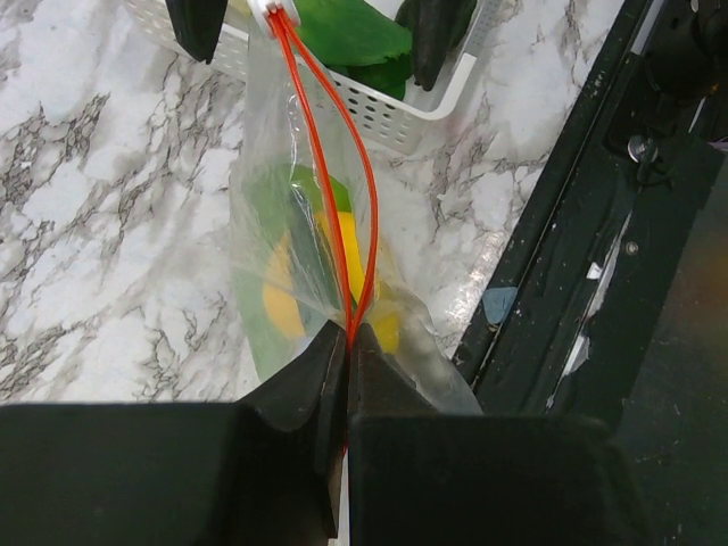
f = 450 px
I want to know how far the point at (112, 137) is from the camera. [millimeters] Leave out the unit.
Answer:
384
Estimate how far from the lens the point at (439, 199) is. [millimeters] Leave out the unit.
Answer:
401
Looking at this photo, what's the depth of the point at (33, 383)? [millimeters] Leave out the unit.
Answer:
347
